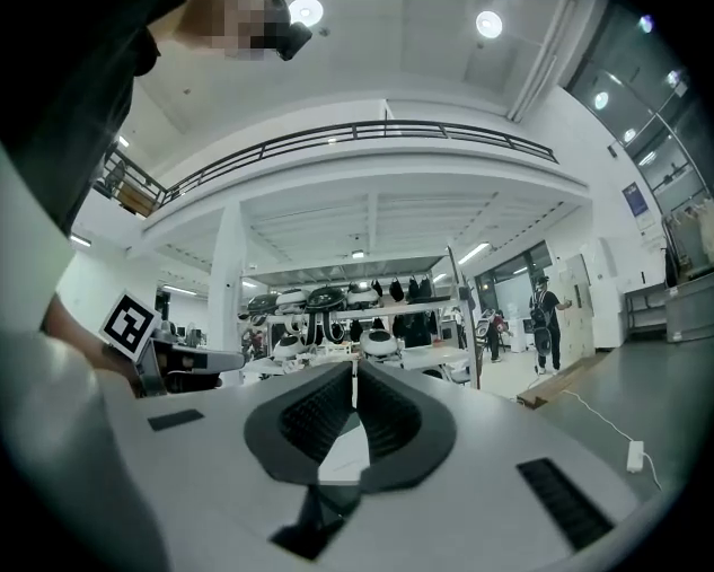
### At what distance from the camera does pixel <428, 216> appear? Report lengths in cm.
244.7 cm.

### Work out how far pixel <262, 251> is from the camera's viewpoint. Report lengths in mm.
2853 mm.

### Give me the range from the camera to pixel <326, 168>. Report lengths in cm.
144.5 cm.

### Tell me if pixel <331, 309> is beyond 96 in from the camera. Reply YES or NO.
NO.

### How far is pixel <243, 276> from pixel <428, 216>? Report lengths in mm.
2605 mm.

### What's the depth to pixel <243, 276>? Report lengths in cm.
140.7 cm.

